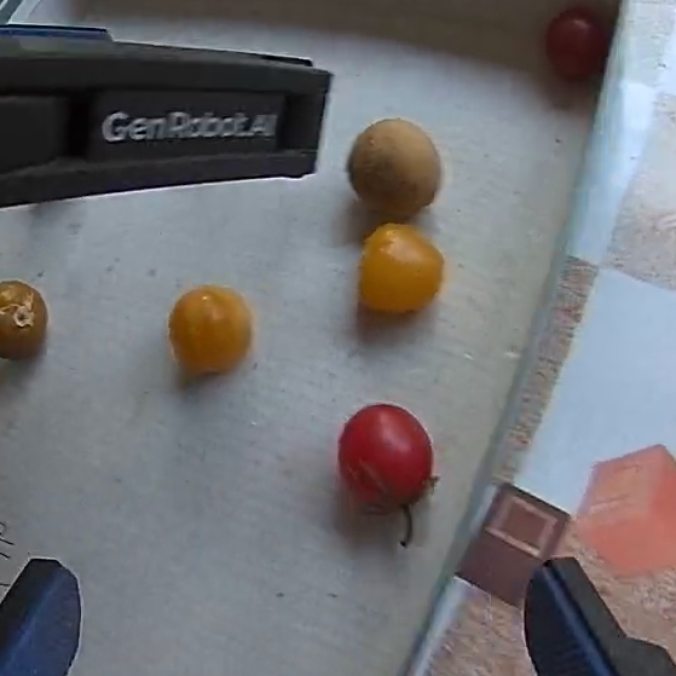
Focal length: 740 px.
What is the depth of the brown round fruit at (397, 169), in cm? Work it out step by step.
Actual size ≈ 2.5 cm
Edges: (361, 133), (430, 202)
Apparent size = √((430 - 361)² + (202 - 133)²) = 98 px
Depth = focal length × actual size / apparent size = 740 × 2.5 / 98 = 18.9 cm
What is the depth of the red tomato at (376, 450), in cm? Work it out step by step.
Actual size ≈ 2.3 cm
Edges: (345, 426), (427, 490)
Apparent size = √((427 - 345)² + (490 - 426)²) = 104 px
Depth = focal length × actual size / apparent size = 740 × 2.3 / 104 = 16.4 cm
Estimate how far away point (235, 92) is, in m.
0.106
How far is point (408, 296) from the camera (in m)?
0.176
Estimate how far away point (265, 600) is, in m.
0.177
